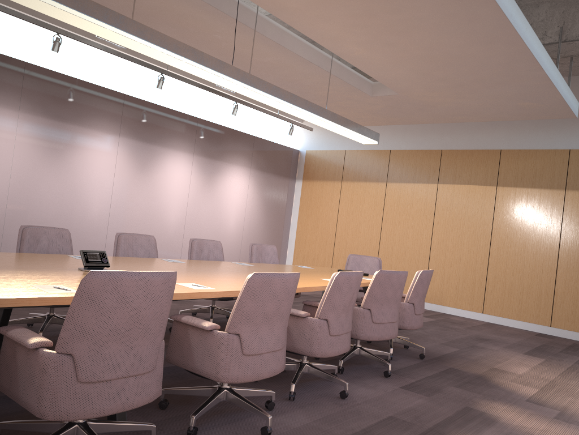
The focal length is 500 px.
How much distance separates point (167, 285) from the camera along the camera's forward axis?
231cm

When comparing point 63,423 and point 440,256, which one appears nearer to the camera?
point 63,423

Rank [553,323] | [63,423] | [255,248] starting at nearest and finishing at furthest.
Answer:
1. [63,423]
2. [255,248]
3. [553,323]

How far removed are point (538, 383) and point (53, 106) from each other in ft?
23.1

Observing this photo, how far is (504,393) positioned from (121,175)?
636cm

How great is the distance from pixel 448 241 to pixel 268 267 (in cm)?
488

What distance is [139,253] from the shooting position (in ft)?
17.7

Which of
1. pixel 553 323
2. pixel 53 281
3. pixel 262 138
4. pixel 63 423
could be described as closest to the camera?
pixel 63 423

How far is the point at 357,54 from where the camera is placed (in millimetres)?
5244

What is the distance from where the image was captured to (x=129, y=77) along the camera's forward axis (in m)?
8.50

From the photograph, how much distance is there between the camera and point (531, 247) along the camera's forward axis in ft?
27.7

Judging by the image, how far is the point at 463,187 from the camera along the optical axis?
30.3ft

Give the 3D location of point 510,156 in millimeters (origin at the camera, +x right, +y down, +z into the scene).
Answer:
(3864, -1064, 8776)

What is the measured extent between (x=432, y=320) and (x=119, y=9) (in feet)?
20.9

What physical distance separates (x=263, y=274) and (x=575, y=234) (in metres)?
7.07

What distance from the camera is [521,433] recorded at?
3471mm

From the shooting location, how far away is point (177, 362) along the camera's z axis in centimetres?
295

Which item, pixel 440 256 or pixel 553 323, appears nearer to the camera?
pixel 553 323

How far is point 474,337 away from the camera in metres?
7.07

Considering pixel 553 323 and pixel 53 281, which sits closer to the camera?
pixel 53 281

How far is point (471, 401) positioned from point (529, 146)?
19.4 feet

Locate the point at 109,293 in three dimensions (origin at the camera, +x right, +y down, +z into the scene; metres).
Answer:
(-0.75, 0.31, 2.08)

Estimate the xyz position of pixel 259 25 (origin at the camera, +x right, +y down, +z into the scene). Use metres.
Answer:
(-0.29, -1.90, 4.97)
